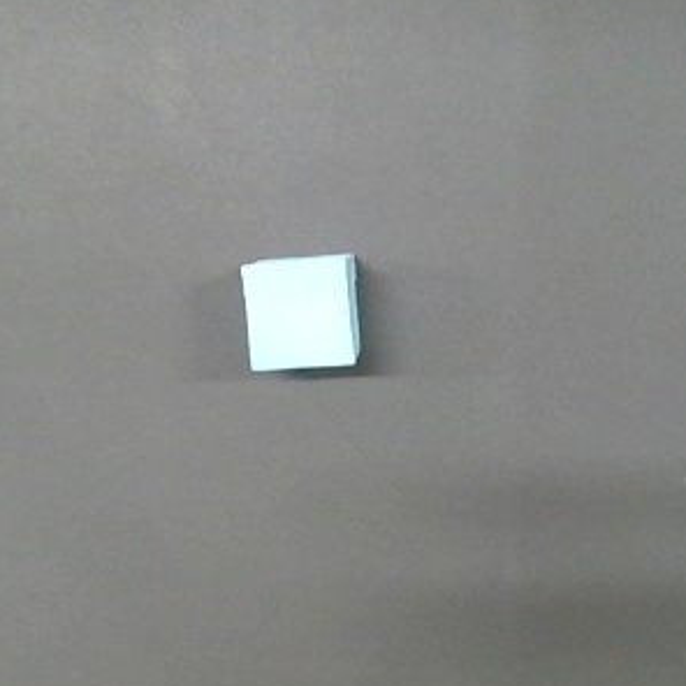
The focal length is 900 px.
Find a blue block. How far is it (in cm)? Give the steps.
Position in the image: (300, 297)
Edge pixels: (298, 257), (304, 366)
Size in the image = √((304 − 298)² + (366 − 257)²) = 109 px
Actual size ≈ 6.1 cm
Depth = focal length × actual size / size in the image = 900 × 6.1 / 109 = 50.4 cm
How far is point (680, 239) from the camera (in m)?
0.53
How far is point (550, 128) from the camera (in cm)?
52.3
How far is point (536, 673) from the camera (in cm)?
60.7
